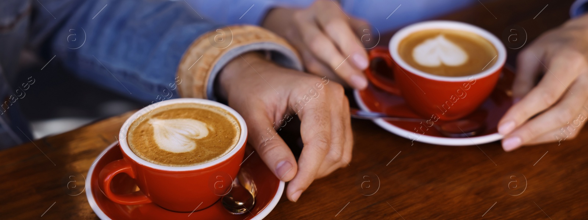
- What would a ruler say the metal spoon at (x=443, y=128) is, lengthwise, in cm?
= 12.6
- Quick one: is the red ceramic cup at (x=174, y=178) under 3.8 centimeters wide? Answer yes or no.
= No.
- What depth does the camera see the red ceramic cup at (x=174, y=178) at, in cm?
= 39.4
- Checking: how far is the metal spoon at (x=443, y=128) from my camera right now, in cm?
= 52.8
